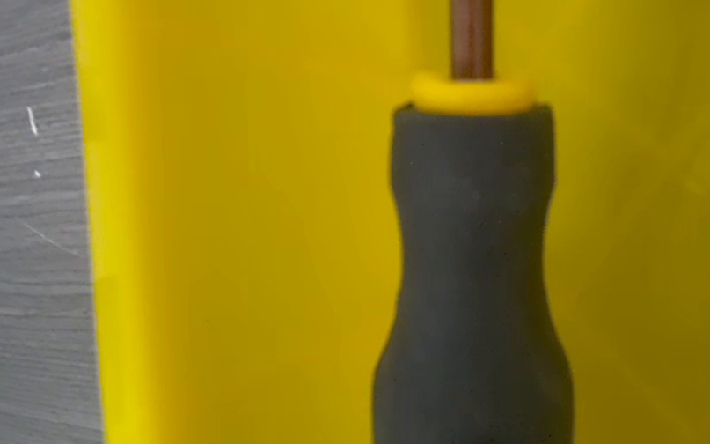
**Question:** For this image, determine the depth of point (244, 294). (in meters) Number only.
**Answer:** 0.095

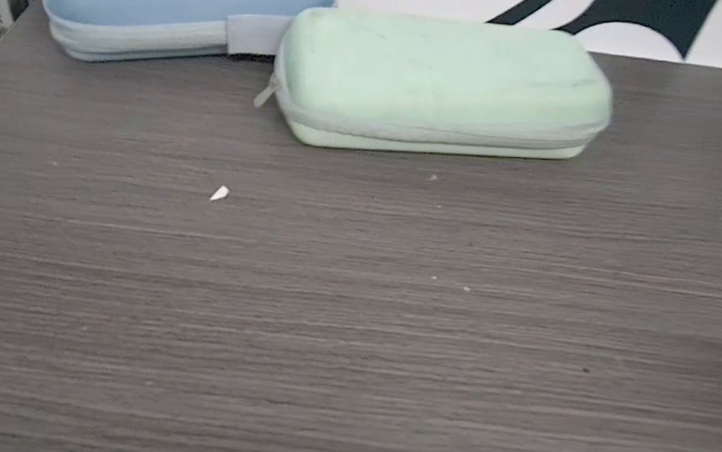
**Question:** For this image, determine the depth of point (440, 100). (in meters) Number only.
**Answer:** 0.291

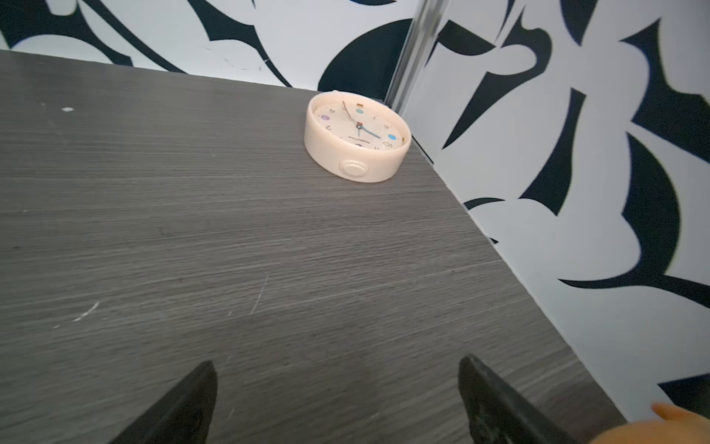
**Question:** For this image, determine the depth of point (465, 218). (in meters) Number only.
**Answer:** 0.293

